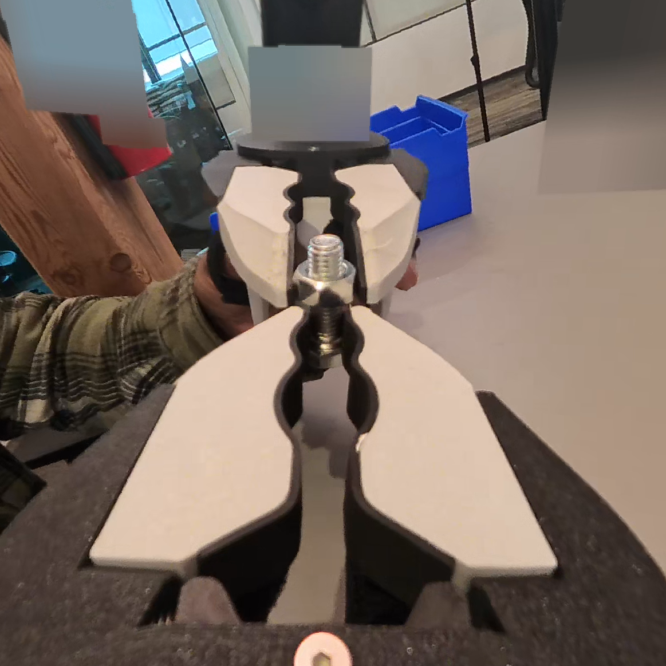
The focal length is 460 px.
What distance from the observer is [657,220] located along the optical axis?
0.387 metres

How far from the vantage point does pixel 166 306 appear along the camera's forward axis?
0.303 metres

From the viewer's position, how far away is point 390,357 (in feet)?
0.345

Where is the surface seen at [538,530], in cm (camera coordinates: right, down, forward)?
(3.0, 2.9, 6.7)

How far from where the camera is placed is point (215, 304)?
0.257 m

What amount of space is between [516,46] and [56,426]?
5.477m

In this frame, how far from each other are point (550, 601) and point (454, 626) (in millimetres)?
14

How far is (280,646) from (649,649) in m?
0.044

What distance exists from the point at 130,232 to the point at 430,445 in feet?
2.725

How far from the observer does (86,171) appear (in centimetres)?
72.4

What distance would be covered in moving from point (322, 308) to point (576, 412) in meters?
0.196

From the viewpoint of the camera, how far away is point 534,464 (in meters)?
0.079

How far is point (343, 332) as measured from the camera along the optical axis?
129 millimetres

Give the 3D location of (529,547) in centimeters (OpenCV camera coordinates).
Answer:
(2.8, 3.1, 6.5)

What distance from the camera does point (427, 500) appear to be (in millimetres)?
71

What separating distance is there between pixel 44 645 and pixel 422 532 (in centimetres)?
4.9

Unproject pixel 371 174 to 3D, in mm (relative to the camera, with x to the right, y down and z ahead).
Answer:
(15, -64, 189)

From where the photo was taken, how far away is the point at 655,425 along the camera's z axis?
9.21 inches
